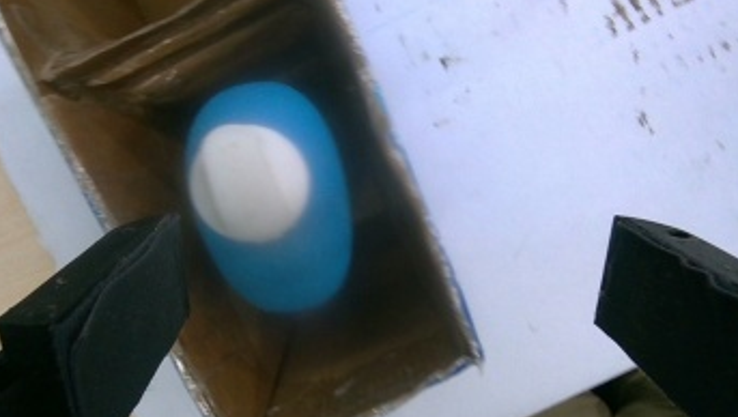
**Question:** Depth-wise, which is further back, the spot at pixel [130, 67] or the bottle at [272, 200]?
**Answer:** The spot at pixel [130, 67] is more distant.

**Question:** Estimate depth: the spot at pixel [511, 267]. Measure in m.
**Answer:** Estimated at 0.34 m.

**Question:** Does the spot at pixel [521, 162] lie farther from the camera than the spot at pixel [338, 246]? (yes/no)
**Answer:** Yes

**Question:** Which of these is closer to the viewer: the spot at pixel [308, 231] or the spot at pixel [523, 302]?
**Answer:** The spot at pixel [308, 231] is closest.

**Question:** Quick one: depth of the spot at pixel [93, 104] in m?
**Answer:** Maybe 0.18 m.

